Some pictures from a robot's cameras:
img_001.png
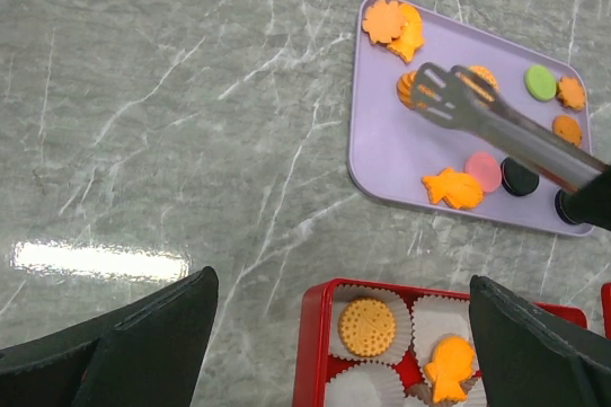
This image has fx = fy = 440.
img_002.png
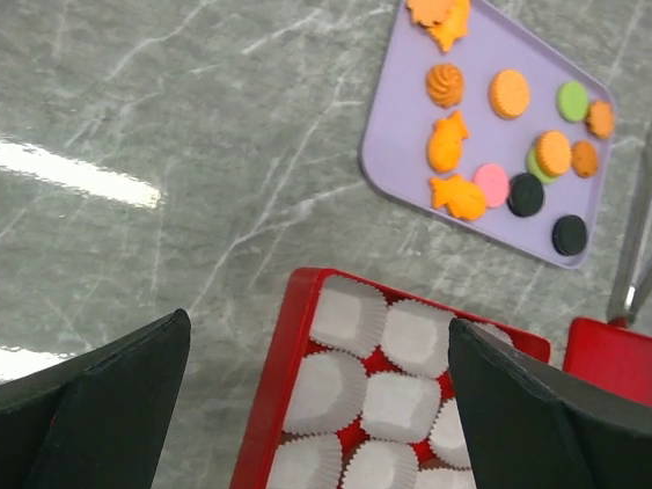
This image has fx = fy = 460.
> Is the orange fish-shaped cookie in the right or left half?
right
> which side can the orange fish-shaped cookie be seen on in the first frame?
right
